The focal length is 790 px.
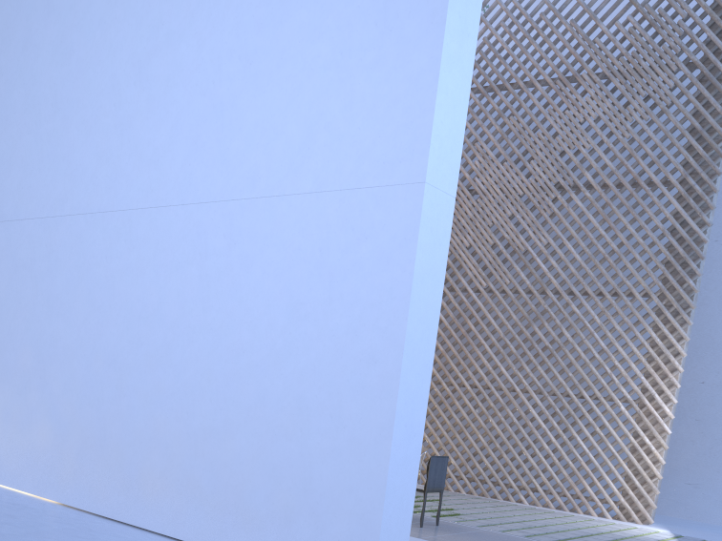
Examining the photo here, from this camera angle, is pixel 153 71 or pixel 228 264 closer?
pixel 228 264

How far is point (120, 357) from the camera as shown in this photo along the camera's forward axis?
3.60 meters

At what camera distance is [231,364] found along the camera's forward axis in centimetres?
316

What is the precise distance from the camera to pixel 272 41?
10.8ft

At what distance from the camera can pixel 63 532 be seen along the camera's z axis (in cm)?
309

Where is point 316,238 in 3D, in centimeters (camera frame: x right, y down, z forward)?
(-16, -10, 301)

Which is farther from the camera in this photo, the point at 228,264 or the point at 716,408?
the point at 716,408

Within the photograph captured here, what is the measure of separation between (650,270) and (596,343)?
0.62 meters

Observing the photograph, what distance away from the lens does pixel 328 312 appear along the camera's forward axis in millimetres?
2910

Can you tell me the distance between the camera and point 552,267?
21.8 feet

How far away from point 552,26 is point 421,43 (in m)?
4.44

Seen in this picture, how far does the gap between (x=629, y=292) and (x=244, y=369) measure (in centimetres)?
404

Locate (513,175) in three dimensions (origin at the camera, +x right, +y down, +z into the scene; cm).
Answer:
(120, -68, 692)

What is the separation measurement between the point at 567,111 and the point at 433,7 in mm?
4158

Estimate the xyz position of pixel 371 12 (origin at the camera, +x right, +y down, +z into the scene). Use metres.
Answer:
(0.03, -0.79, 3.03)

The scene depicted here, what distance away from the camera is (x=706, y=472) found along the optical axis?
6557mm

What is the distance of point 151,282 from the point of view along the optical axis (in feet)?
11.6

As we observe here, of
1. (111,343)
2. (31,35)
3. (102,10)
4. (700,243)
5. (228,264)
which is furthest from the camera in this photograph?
(700,243)

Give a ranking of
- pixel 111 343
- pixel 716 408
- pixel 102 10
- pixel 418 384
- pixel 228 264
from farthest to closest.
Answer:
pixel 716 408 → pixel 102 10 → pixel 111 343 → pixel 228 264 → pixel 418 384

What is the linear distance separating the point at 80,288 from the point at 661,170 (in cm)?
433

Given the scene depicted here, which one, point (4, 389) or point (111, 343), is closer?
point (111, 343)

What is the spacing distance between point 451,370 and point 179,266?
12.7 feet

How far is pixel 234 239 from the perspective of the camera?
3.26 m
